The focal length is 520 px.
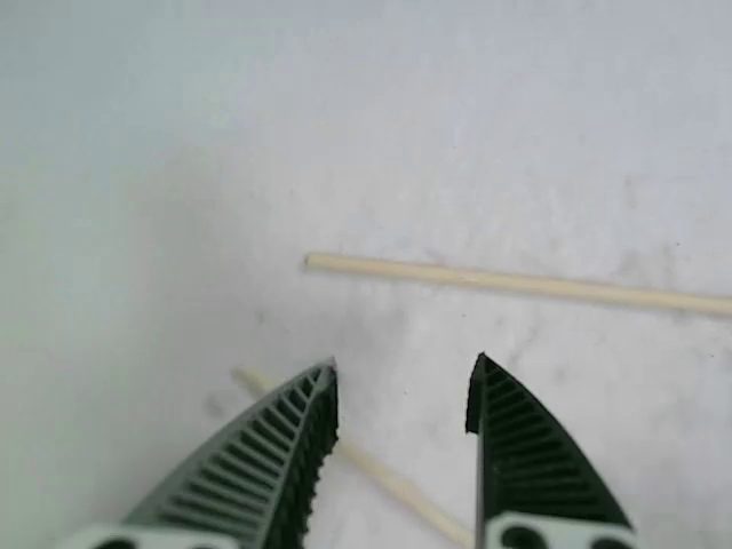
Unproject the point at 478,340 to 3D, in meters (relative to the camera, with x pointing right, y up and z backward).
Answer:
(0.040, -0.023, -0.183)

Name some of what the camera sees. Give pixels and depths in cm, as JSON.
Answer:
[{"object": "single chopstick", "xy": [514, 284], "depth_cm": 18.8}]

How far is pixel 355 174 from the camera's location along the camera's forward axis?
0.211 m

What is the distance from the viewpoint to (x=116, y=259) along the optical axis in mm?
211

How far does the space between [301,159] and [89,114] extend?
10.6 cm

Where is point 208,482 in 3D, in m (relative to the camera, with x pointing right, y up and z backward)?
(-0.026, -0.035, -0.087)

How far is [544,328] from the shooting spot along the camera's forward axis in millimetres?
182

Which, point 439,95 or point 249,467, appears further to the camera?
point 439,95

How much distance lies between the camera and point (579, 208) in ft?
0.640

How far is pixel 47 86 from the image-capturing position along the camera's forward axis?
24.9 cm

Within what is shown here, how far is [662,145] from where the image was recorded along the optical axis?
0.657 ft

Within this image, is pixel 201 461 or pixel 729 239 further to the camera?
pixel 729 239

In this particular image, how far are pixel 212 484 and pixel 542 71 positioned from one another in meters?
0.205

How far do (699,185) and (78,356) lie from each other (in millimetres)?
243

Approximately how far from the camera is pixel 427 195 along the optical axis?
0.204 m

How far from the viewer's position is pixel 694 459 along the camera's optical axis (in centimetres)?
16.3

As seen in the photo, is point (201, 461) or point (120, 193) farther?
point (120, 193)

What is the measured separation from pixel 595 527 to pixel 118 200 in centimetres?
21.2
